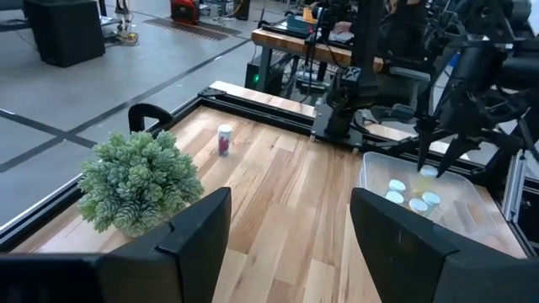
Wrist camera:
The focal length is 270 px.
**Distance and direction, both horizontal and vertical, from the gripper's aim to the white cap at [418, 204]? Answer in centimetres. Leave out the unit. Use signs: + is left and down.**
(-22.2, 16.8)

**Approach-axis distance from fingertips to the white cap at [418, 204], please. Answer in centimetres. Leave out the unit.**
28.1

